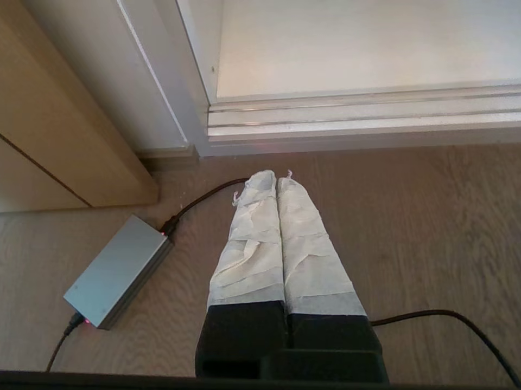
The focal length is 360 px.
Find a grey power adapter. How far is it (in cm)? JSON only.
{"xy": [116, 279], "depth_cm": 67.8}
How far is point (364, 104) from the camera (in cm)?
76.7
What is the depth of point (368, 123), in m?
0.75
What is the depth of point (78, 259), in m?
0.77
